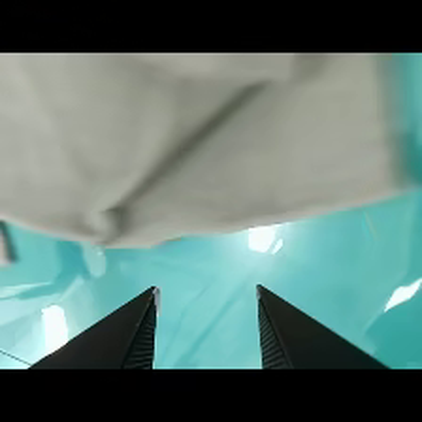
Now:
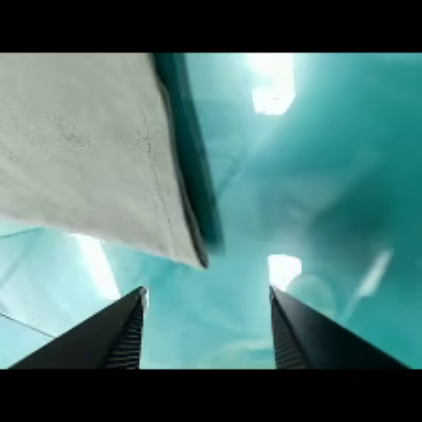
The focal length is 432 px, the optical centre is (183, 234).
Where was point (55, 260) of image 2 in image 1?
hidden
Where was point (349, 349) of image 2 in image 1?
on the gripper
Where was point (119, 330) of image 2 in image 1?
on the gripper
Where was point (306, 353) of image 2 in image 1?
on the gripper
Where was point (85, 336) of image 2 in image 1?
on the gripper
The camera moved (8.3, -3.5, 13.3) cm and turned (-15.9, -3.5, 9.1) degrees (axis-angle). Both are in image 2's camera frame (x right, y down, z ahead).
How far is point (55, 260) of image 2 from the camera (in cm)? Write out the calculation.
Same point in image 1: hidden, so can't triangulate
Depth by eye ~ 32.3 cm
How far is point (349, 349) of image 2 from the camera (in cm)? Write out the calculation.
Same point in image 1: it moves with the camera, so can't triangulate
Depth by eye ~ 11.4 cm
